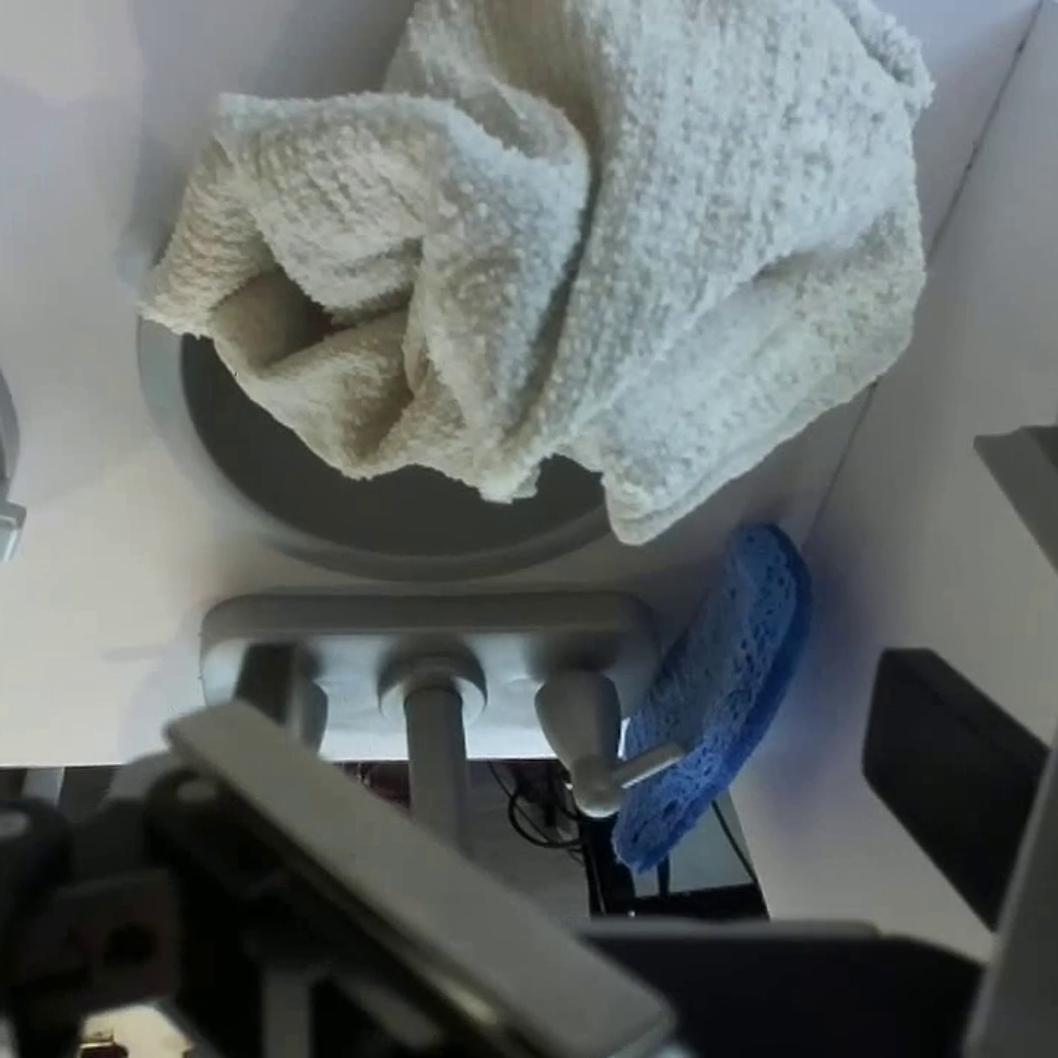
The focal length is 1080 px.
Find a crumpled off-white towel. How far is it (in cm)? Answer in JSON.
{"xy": [613, 250], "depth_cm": 17.5}
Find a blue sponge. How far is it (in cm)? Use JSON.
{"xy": [719, 689], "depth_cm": 32.1}
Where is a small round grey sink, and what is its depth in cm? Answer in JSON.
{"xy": [381, 515], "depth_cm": 33.4}
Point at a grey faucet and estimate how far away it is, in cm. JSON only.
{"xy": [438, 733], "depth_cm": 35.5}
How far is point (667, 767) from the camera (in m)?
0.334
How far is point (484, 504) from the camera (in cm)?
33.1
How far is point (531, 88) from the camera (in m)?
0.196
